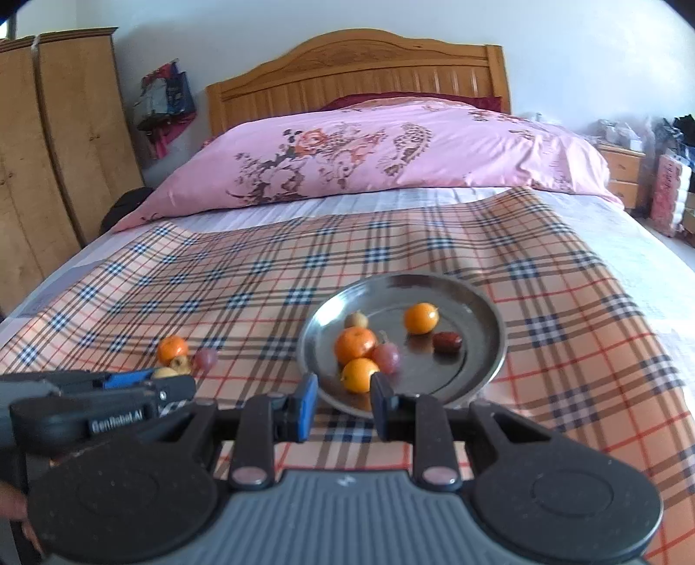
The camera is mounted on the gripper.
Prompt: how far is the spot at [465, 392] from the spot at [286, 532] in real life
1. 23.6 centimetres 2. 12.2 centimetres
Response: 1.

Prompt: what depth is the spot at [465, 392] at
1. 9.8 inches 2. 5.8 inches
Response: 1.

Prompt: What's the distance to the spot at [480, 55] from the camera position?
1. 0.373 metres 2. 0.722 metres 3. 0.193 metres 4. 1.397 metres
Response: 4.

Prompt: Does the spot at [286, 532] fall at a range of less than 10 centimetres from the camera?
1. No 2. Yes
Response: 2.

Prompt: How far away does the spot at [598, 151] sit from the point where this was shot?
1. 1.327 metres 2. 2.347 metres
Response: 1.

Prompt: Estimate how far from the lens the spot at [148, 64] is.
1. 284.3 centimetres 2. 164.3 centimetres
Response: 2.

